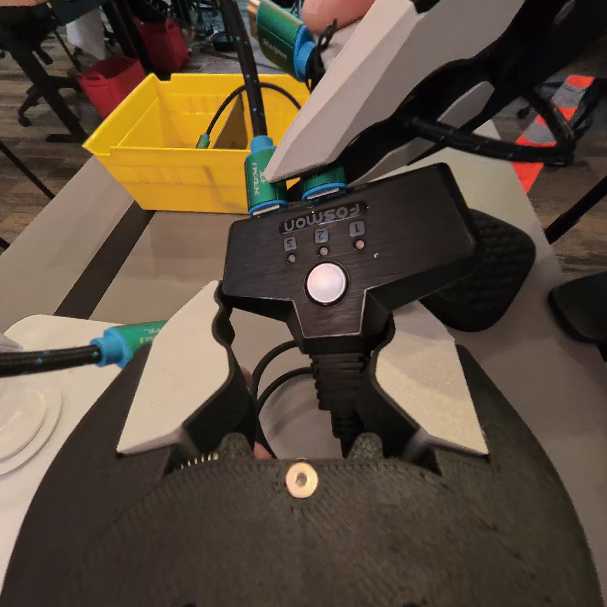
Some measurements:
**Question:** distance camera the black HDMI switch at (348, 259)
I need it in inches.
**Answer:** 3.5 in

**Question:** what depth is pixel (26, 52) at
I need it in inches.
**Answer:** 59.6 in

**Question:** What depth would a depth sensor at the camera report for pixel (206, 158), in inches?
**Answer:** 11.9 in

**Question:** From where this photo was taken, how far away is the yellow bin at (164, 157), in inches?
**Answer:** 12.0 in

**Question:** Measure pixel (26, 52) to the black HDMI switch at (348, 259), straight line. I need it in inches.
**Answer:** 103.9 in

**Question:** Which is the far one, pixel (462, 407) or the outer plug at (262, 183)?
**Answer:** the outer plug at (262, 183)

**Question:** camera to pixel (62, 326) distance pls
I need it in inches.
**Answer:** 11.7 in

